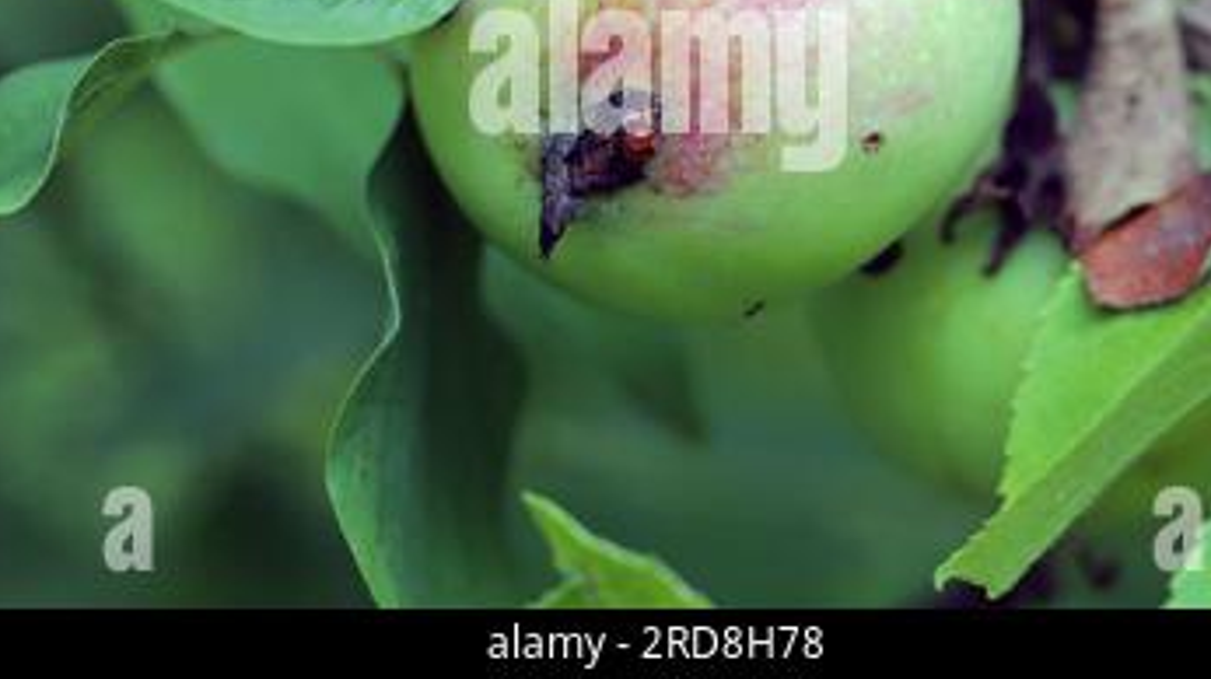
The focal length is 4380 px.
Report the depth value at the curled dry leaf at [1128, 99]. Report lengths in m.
Estimated at 0.491 meters.
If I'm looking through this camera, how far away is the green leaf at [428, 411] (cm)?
Maybe 46.8 centimeters.
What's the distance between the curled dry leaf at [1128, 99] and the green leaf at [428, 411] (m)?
It comes to 0.087 meters.
